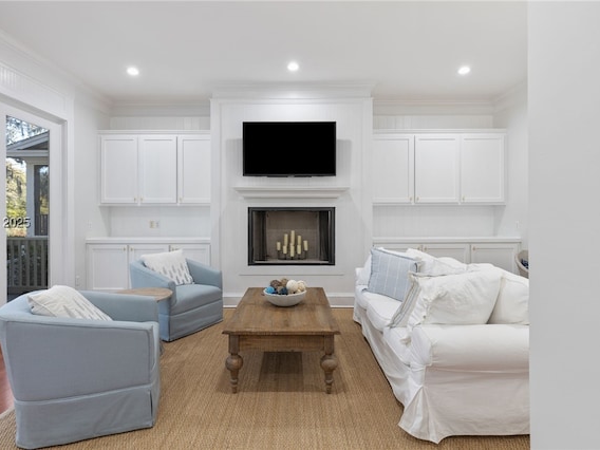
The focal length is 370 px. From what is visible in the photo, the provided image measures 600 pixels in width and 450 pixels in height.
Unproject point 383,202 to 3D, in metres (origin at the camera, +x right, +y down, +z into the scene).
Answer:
(1.12, -0.30, 5.03)

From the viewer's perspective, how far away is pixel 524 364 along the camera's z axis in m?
1.87

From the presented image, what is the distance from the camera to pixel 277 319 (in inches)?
103

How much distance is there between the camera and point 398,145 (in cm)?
502

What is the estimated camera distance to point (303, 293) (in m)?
3.01

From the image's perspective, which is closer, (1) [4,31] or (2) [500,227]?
(1) [4,31]

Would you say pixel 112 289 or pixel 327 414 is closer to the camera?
pixel 327 414

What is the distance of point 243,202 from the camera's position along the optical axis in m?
4.71

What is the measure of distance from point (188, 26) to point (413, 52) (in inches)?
86.5

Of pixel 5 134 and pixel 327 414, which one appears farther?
pixel 5 134

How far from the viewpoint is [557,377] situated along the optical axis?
2.07 ft

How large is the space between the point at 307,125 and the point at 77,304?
332 centimetres

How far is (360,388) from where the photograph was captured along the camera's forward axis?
8.23 feet

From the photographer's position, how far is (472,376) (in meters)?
1.93

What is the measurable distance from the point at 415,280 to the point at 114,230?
179 inches

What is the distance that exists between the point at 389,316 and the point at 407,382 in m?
0.59

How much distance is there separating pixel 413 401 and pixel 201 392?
133cm

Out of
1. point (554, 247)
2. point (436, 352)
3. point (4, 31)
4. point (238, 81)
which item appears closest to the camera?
point (554, 247)

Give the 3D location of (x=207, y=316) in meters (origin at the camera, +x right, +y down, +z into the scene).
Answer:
(-0.95, 0.93, 3.76)

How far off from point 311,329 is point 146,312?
1124 millimetres

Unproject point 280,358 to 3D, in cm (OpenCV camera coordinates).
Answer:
(-16, 108, 299)

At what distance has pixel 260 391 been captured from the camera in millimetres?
2449

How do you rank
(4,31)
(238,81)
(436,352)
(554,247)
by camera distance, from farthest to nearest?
1. (238,81)
2. (4,31)
3. (436,352)
4. (554,247)
